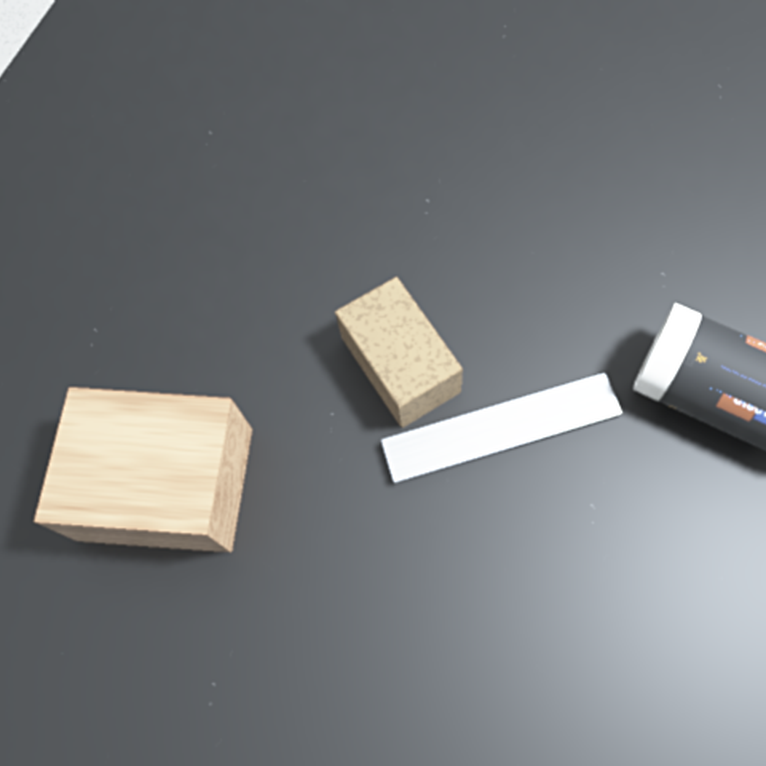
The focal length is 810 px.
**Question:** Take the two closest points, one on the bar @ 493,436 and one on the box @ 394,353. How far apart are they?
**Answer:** 0.2 inches.

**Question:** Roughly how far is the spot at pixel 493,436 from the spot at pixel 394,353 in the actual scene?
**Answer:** 2.9 inches.

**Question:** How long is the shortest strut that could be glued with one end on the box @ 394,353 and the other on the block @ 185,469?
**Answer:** 2.9 inches.

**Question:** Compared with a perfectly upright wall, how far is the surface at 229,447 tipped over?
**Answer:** 2°.

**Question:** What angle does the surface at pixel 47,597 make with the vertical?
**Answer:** 90°.

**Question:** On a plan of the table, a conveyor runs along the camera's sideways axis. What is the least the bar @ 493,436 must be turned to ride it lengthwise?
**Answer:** 16°.

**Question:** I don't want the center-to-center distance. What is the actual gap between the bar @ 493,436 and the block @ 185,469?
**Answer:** 3.0 inches.

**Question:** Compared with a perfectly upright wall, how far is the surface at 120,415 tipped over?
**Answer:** 90°.

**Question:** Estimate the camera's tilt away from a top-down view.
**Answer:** 22°.

